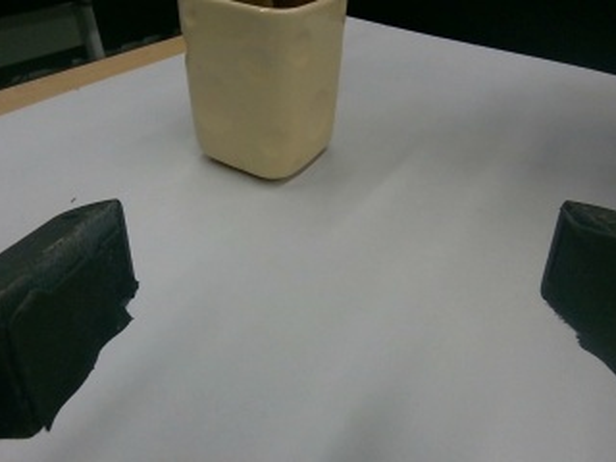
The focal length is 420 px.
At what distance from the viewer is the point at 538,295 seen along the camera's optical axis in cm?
22.1

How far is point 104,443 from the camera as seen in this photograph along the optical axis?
15.2 centimetres

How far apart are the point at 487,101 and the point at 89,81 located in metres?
0.419

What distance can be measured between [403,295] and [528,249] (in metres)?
0.092

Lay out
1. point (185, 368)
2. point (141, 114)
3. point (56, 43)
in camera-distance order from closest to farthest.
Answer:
point (185, 368) → point (141, 114) → point (56, 43)

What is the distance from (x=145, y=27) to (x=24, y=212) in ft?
5.933

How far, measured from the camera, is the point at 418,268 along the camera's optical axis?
0.758ft

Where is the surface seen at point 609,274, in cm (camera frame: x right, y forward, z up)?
(5.4, 7.4, -0.8)

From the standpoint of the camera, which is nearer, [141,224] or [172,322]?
[172,322]

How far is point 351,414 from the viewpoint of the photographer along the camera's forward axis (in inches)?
6.52

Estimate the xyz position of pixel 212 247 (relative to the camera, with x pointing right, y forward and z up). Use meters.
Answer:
(-0.054, 0.236, -0.009)

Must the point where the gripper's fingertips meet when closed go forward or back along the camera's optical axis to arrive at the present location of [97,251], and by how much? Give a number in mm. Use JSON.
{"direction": "back", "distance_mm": 36}

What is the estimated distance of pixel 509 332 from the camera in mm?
202

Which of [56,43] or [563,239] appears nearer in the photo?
[563,239]

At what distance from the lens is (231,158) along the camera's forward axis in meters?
0.284

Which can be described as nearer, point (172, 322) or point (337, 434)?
point (337, 434)

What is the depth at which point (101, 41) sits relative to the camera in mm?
1618

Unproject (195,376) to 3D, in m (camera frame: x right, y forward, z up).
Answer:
(-0.047, 0.175, -0.061)

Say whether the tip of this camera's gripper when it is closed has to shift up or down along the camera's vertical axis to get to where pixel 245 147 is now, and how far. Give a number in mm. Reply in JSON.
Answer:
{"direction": "up", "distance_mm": 61}

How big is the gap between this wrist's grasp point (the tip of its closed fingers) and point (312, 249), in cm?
12.7

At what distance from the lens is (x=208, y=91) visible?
25.9 cm

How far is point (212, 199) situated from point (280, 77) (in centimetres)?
8.8

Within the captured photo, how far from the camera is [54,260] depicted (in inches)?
2.60

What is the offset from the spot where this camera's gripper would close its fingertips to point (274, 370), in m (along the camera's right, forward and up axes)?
(-0.025, 0.066, -0.054)

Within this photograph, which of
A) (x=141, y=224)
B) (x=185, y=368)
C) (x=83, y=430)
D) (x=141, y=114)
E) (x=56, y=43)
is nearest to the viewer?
(x=83, y=430)

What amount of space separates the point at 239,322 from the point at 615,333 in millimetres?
153

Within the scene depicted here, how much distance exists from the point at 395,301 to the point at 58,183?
0.228m
